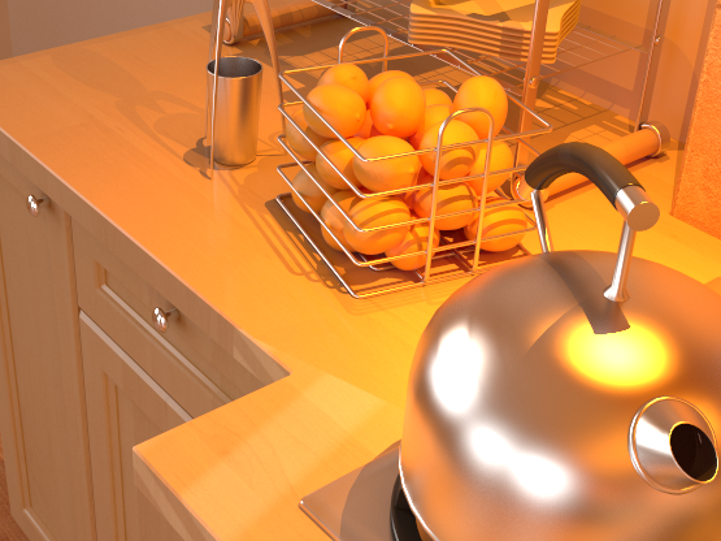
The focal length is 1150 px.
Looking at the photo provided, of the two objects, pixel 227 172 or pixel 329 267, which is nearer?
pixel 329 267

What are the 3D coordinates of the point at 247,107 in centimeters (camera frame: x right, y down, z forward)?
(-12, -17, 119)

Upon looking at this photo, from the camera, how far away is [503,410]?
670 mm

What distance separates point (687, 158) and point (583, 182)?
0.40 ft

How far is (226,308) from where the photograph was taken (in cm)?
101

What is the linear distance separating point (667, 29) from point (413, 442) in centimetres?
74

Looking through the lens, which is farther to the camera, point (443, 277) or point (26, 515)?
point (26, 515)

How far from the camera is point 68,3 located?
2.44 m

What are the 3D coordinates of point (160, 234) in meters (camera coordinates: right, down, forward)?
(-0.19, -0.03, 1.10)

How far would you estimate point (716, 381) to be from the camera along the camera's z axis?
2.20 ft

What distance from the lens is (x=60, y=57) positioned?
1455 mm

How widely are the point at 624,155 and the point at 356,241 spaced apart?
14.9 inches

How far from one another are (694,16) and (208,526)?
2.64ft

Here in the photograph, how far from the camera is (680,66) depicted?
1.30 m

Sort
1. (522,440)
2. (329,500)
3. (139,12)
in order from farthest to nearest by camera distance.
(139,12) → (329,500) → (522,440)

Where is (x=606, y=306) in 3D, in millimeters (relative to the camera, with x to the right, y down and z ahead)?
(146, 21, 701)

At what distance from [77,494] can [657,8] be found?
0.94 m

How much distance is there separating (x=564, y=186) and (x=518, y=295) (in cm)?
50

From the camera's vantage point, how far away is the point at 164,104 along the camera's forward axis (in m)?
1.35

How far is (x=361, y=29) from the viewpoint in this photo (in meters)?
1.12

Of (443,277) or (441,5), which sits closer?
(443,277)

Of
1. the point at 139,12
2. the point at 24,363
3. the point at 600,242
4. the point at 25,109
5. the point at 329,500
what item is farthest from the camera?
the point at 139,12

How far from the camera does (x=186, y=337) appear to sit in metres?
1.11
